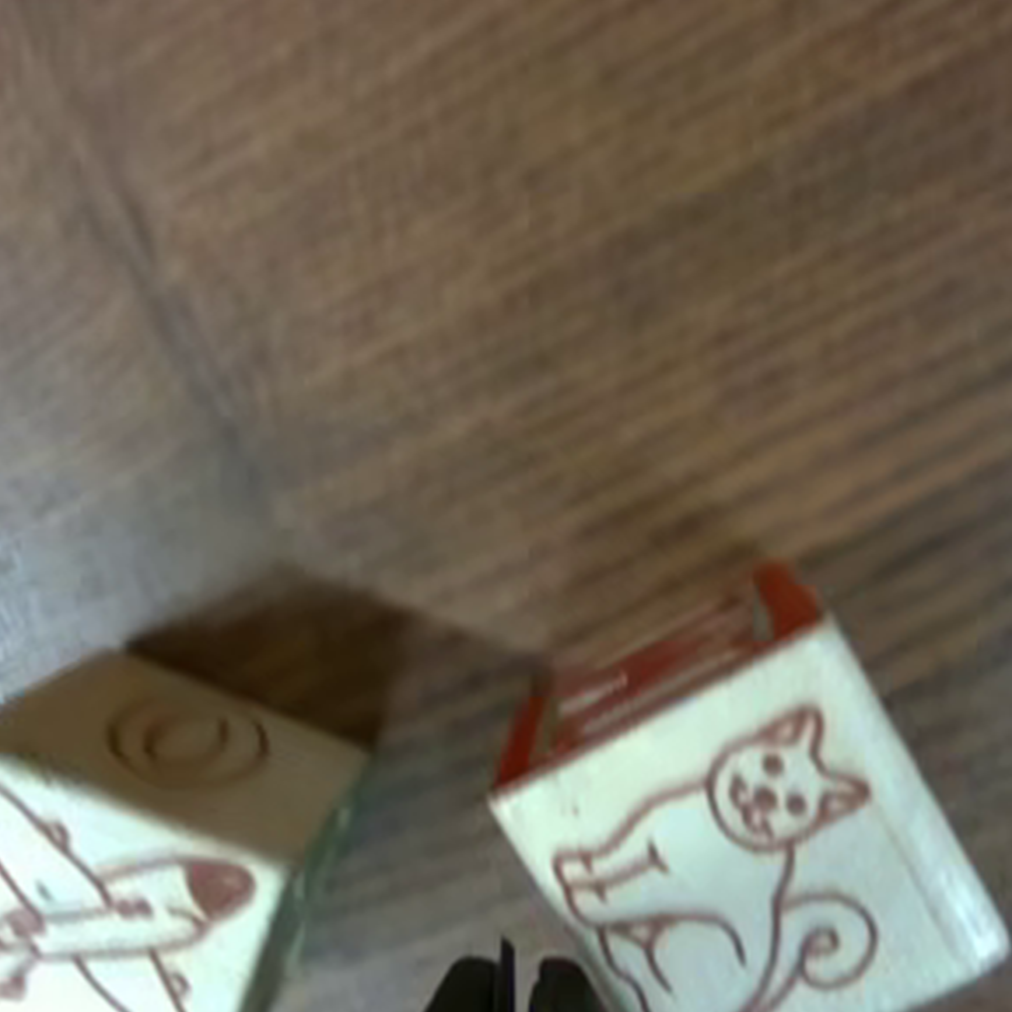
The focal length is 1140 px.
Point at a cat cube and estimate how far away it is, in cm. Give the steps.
Pixel: (712, 803)
Opposite edges: (574, 930), (906, 748)
Apparent span = sqrt((906 - 574)^2 + (930 - 748)^2) = 379 px
Physical span ≈ 2.9 cm
Distance = focal length * physical span / apparent span = 1140 * 2.9 / 379 = 8.7 cm
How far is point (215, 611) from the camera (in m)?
0.119
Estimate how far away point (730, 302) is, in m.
0.107
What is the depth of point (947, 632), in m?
0.112
